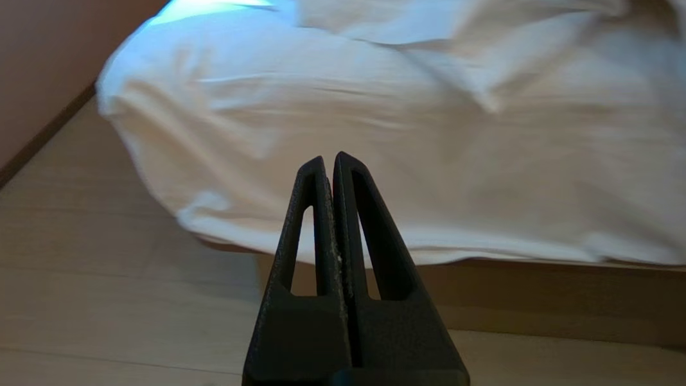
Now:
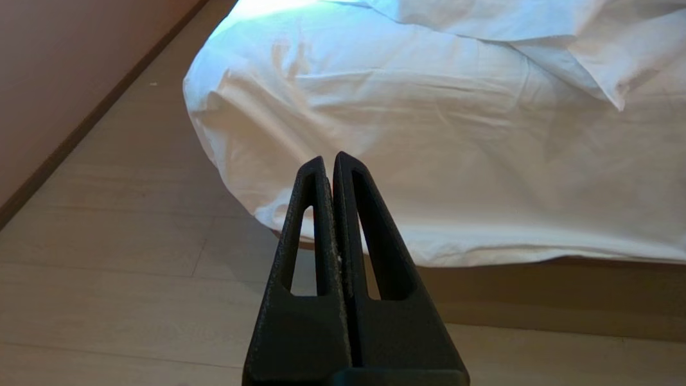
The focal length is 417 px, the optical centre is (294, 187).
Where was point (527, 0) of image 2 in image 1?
[414, 4]
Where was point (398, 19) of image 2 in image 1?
[299, 23]
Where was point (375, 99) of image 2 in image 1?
[271, 102]
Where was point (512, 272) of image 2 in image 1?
[434, 273]
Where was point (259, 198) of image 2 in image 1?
[178, 201]
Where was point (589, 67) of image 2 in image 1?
[468, 70]
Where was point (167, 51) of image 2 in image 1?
hidden
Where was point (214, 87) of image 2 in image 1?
[118, 91]
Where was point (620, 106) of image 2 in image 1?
[497, 109]
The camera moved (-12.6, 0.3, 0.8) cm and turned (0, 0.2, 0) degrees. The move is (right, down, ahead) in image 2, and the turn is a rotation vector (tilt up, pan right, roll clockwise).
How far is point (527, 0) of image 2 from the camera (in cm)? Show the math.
Same point in image 1: (414, 4)
Lens distortion: small
Without the rotation = (414, 4) rotated by (0, -0.2, 0) degrees = (412, 4)
Disparity in x = 412 - 527 = -115 px
Pixels from centre = 412 - 294 = 118 px
Depth = (focal length * move right - pixels from centre * move ahead) / disparity = (417 * (-12.6) - 118 * 0.8) / (-115) = (-5254.2 - 94.4) / (-115) = -5348.6 / (-115) = 46.5 cm
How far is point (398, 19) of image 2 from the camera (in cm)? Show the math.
Same point in image 1: (299, 23)
Lens distortion: small
Without the rotation = (299, 23) rotated by (0, -0.2, 0) degrees = (298, 23)
Disparity in x = 298 - 398 = -100 px
Pixels from centre = 298 - 294 = 4 px
Depth = (focal length * move right - pixels from centre * move ahead) / disparity = (417 * (-12.6) - 4 * 0.8) / (-100) = (-5254.2 - 3.2) / (-100) = -5257.4 / (-100) = 52.6 cm
